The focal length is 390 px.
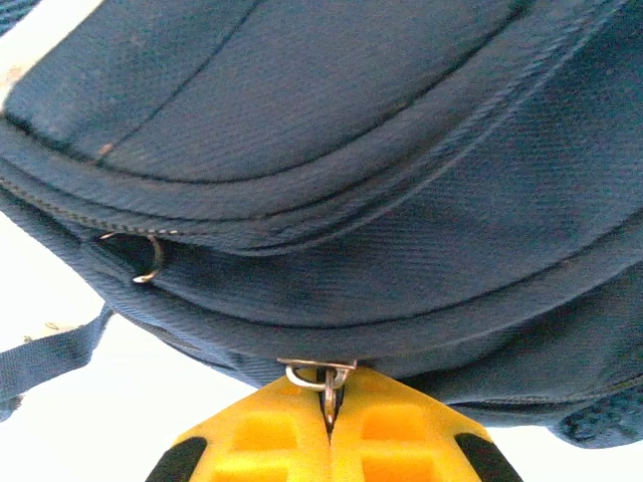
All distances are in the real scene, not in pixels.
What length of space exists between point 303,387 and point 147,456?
0.566ft

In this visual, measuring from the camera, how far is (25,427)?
0.713ft

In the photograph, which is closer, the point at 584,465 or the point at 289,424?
the point at 289,424

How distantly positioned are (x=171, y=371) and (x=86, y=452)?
67 millimetres

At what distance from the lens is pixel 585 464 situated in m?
0.163

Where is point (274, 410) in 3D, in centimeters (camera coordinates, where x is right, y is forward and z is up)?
(-0.9, 7.2, -3.1)

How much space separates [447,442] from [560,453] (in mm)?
146

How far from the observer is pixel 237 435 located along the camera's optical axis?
0.211ft

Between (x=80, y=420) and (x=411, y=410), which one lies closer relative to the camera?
(x=411, y=410)

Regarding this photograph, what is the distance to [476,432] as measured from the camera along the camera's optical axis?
0.206 feet

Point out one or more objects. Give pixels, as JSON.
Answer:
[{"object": "bag", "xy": [332, 192]}]

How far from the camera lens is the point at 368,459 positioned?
57 millimetres

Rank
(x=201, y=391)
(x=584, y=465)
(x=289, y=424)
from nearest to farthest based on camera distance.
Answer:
(x=289, y=424) < (x=584, y=465) < (x=201, y=391)

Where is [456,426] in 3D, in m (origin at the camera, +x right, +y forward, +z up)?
(0.022, 0.065, -0.031)

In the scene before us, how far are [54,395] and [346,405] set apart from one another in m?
0.217

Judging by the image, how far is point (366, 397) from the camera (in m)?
0.076

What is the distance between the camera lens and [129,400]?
0.207 m

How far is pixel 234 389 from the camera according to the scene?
0.196 meters
